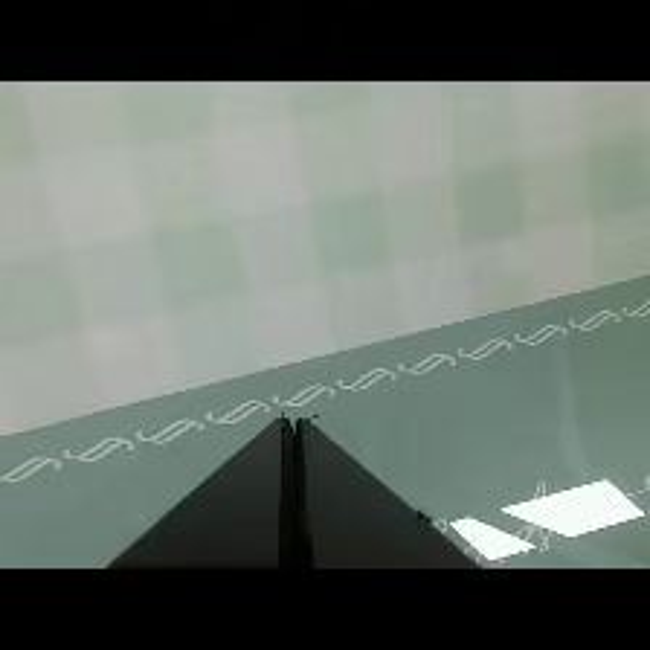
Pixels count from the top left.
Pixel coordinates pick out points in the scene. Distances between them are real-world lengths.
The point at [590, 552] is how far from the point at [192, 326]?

About 280 mm.

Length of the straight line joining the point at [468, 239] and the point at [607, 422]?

About 145 mm.

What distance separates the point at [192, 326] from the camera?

About 340 mm.

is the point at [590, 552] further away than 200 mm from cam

Yes.

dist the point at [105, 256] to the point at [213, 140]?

About 74 mm.

